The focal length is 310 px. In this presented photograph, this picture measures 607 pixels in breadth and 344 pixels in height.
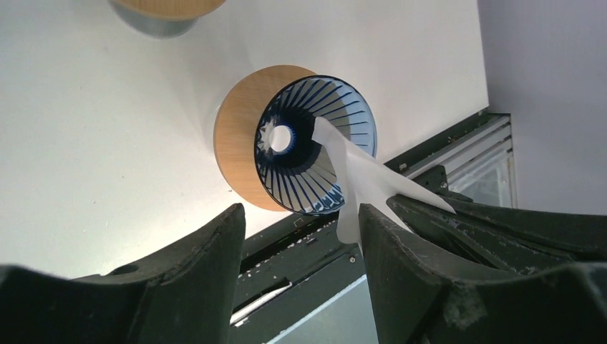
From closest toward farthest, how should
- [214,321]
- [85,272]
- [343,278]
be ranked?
[214,321], [85,272], [343,278]

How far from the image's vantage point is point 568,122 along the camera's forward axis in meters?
0.55

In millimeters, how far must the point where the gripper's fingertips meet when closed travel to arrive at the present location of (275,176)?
89

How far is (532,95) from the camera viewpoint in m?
0.57

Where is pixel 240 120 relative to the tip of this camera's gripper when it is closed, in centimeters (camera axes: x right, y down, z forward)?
(-4.7, -5.7, 8.2)

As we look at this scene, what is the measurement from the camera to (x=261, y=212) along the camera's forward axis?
0.41 meters

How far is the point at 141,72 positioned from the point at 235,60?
10.2 cm

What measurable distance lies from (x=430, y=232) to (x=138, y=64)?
320 mm

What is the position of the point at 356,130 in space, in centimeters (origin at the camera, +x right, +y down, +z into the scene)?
(4.0, -3.3, 23.7)

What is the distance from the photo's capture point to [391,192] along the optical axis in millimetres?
168

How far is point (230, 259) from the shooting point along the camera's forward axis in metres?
0.12

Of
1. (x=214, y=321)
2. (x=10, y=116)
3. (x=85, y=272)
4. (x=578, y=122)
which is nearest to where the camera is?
(x=214, y=321)

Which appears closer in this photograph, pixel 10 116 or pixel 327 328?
pixel 10 116

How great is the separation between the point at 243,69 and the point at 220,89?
3.7cm

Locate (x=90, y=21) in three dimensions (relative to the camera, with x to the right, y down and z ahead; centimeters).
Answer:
(-20.7, -14.7, 29.4)

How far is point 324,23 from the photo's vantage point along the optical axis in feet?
1.33

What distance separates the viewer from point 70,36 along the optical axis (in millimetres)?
289

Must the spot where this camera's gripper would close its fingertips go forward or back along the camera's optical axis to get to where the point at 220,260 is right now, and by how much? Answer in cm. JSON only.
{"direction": "back", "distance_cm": 4.7}

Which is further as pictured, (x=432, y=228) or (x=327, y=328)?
(x=327, y=328)

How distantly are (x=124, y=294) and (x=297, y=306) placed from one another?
1.465ft

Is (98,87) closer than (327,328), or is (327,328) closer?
(98,87)

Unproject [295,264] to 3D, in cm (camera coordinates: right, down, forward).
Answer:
(-1.3, 13.2, 44.7)

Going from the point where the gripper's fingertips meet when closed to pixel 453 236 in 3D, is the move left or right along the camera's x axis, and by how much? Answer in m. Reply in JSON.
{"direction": "right", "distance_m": 0.073}

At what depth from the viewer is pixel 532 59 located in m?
0.55

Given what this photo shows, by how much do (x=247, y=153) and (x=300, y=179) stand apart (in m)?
0.05

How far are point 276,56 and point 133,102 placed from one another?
0.566 feet

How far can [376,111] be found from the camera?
1.540 ft
